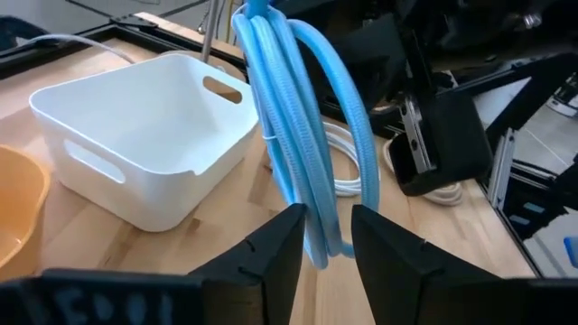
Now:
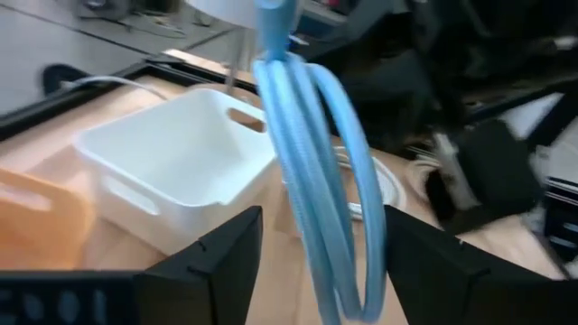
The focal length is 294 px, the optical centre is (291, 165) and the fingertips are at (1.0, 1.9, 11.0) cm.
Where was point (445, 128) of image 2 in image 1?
[414, 95]
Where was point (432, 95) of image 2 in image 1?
[405, 61]
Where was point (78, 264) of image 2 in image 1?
[33, 234]
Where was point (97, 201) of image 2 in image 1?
[56, 167]
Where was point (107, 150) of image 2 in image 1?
[67, 112]
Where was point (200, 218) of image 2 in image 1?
[172, 188]
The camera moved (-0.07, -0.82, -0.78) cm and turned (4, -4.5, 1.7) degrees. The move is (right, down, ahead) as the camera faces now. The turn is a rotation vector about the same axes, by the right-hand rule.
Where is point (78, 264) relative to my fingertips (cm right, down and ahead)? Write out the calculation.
Same point in image 1: (33, 234)
Lens distortion: small
Without the rotation = (33, 234) rotated by (-4, 4.5, -1.7) degrees = (69, 258)
Disparity in x = 69 − 78 = -9 px, too small to triangulate
Depth ≈ 18.8 cm
Right of the camera ≈ -13.9 cm
Down from the camera ≈ 6.4 cm
From the fingertips = (right, down, depth) − fingertips = (-13.9, 6.4, 18.8) − (1.0, 1.9, 11.0) = (-14.9, 4.5, 7.8) cm
Would the fingertips close on that exact spot? no
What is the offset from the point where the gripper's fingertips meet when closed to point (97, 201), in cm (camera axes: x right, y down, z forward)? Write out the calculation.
Same point in image 1: (56, 167)
Lens distortion: small
Without the rotation = (56, 167) rotated by (-4, 4.5, -1.7) degrees = (91, 193)
Disparity in y = 193 − 201 = -8 px, too small to triangulate
Depth ≈ 27.4 cm
Right of the camera ≈ -18.4 cm
Down from the camera ≈ 3.4 cm
From the fingertips = (right, down, depth) − fingertips = (-18.4, 3.4, 27.4) − (1.0, 1.9, 11.0) = (-19.4, 1.5, 16.4) cm
Would the fingertips close on that exact spot? no
